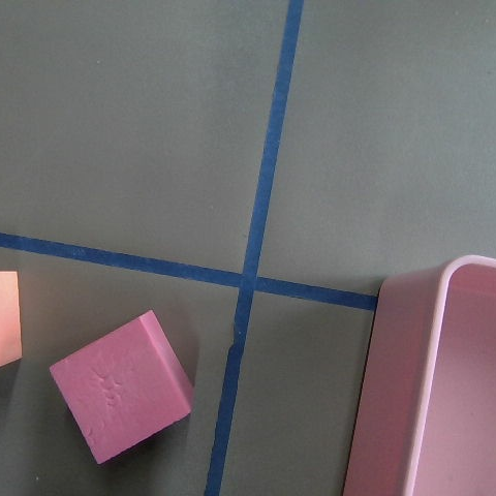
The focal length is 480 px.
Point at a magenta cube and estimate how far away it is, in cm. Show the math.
Position in the image: (124, 386)
Endpoints: (99, 339), (151, 434)
Size in pixels = √((151 − 99)² + (434 − 339)²) = 108 px
Real size ≈ 6.1 cm
Distance from the camera = focal length × real size ÷ size in pixels = 480 × 6.1 ÷ 108 = 27.1 cm
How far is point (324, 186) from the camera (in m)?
0.327
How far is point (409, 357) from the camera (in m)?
0.247
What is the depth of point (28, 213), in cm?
33.7
